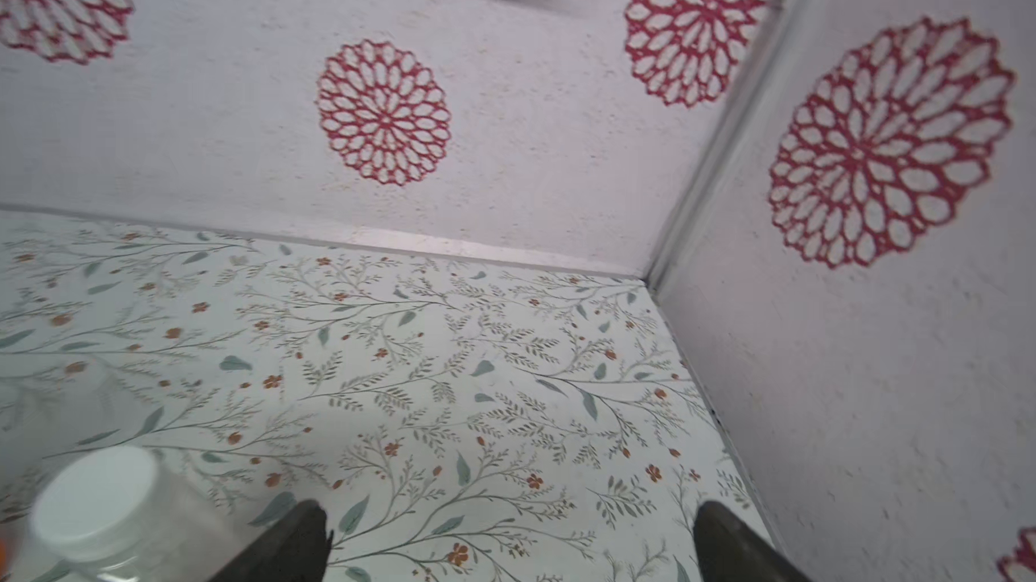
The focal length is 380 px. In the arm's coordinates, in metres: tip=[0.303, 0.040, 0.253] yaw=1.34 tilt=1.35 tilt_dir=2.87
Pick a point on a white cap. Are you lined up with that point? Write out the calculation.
White cap: at (92, 515)
Going straight down, the gripper lands: below the image
Gap right in the image: about -0.169 m
Gap up in the image: about 0.031 m
Image right, in the arm's axes = (cos(yaw), sin(yaw)) = (cos(1.34), sin(1.34)) = (0.229, 0.973)
Image up, in the arm's axes = (-sin(yaw), cos(yaw)) = (-0.973, 0.229)
Move = gap right * image right + gap up * image up = -0.169 * (0.229, 0.973) + 0.031 * (-0.973, 0.229) = (-0.069, -0.157) m
Goal = tip + move = (0.303, 0.040) + (-0.069, -0.157) = (0.234, -0.117) m
Distance to move = sqrt((-0.069)^2 + (-0.157)^2) = 0.171 m
Lined up (within 0.02 m)? 0.171 >= 0.02, so no
